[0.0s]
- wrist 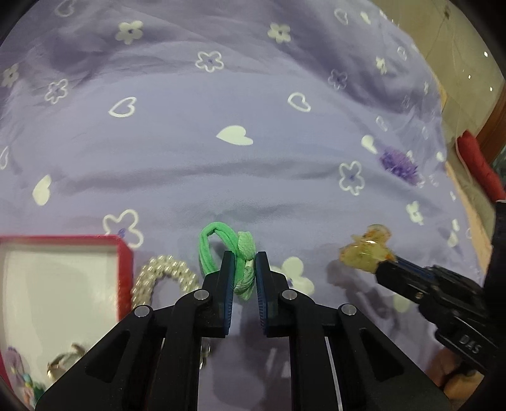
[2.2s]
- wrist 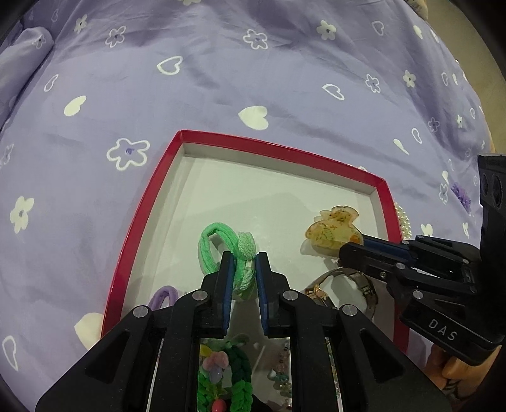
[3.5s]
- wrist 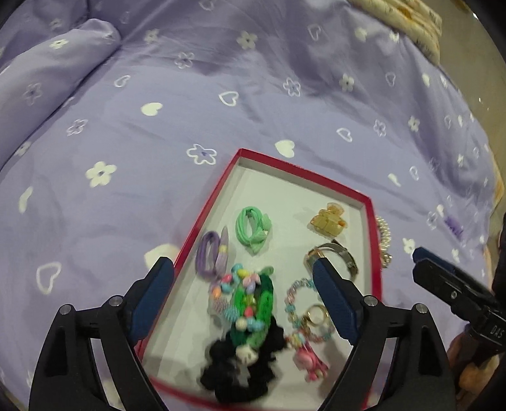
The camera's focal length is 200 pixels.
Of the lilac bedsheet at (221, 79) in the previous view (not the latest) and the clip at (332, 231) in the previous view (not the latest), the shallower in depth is the clip.
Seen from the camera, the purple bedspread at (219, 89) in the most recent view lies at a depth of 33.7 cm.
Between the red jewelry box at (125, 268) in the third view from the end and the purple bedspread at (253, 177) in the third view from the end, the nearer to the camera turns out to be the red jewelry box.
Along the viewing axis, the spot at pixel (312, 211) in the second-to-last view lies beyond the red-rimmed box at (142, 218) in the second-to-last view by 4.7 cm.
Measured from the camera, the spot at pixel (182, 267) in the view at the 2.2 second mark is 12.5 cm away.
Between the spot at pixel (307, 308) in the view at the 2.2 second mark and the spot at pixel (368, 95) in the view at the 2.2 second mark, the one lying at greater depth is the spot at pixel (368, 95) in the view at the 2.2 second mark.
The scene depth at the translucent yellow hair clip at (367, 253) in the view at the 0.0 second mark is 11.1 cm.
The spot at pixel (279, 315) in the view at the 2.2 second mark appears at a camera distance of 7.1 cm.
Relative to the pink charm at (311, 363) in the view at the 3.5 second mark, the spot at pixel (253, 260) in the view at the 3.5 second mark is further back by 7.0 cm.
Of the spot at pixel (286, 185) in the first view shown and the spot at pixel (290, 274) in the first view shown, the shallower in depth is the spot at pixel (290, 274) in the first view shown.
